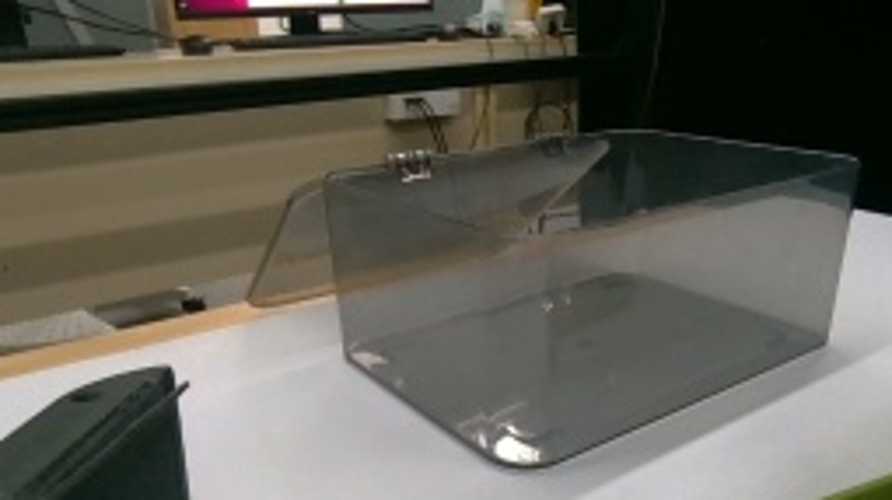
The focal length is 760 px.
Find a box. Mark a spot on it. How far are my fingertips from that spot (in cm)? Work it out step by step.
Where the fingertips would meet: pixel (531, 396), depth ≈ 11.4 cm
Box: pixel (585, 274), depth ≈ 28.4 cm
Forward = object depth − fingertip depth = 28.4 − 11.4 = 17.0 cm
Right of the fingertips ≈ 3.5 cm
Down from the fingertips ≈ -3.4 cm
Straight-line distance = √(forward² + right² + down²) = √(17.0² + 3.5² + (-3.4)²) = 17.7 cm
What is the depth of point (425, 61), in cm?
160.5
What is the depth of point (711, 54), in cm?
147.7
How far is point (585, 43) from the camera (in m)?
1.554
